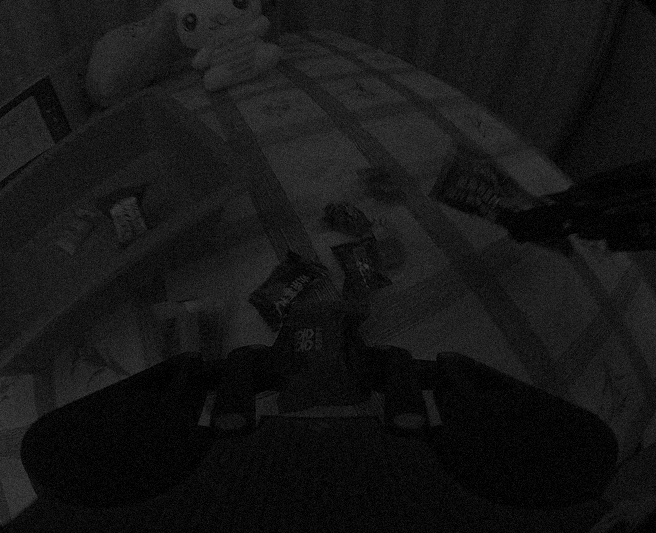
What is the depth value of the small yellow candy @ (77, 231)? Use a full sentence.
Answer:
The camera sees the small yellow candy @ (77, 231) at a depth of 21.3 cm.
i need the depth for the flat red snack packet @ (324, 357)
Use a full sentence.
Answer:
Judging by eye, the flat red snack packet @ (324, 357) is 13.8 cm from the camera.
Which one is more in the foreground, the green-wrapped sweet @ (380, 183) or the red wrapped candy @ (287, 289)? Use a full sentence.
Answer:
Between the red wrapped candy @ (287, 289) and the green-wrapped sweet @ (380, 183), the nearer to the camera turns out to be the red wrapped candy.
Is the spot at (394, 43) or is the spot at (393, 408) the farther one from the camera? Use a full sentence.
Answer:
Of the spot at (394, 43) and the spot at (393, 408), the camera is farther from the spot at (394, 43).
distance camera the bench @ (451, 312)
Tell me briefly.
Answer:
The bench @ (451, 312) lies at roughly 19.8 cm from the camera.
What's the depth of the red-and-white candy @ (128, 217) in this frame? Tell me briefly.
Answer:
The red-and-white candy @ (128, 217) is at a depth of 19.8 cm.
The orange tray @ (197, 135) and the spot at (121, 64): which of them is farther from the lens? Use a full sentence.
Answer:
Comparing how far the orange tray @ (197, 135) and the spot at (121, 64) are from the camera, the farther is the spot at (121, 64).
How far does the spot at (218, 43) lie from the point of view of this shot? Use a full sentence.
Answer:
The spot at (218, 43) has a depth from the camera of 32.2 cm.
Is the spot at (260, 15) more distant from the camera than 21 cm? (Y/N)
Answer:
Y
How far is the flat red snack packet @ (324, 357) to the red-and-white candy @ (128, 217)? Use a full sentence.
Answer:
The distance separating the flat red snack packet @ (324, 357) and the red-and-white candy @ (128, 217) is roughly 17.7 cm.
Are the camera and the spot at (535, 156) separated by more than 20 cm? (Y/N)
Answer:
Y
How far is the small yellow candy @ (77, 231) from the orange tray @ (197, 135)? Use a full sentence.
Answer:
Between the small yellow candy @ (77, 231) and the orange tray @ (197, 135), the distance is 14.6 cm.
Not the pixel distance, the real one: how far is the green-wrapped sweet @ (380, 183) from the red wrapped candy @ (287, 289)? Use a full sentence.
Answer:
The 3D distance between the green-wrapped sweet @ (380, 183) and the red wrapped candy @ (287, 289) comes to 12.3 cm.
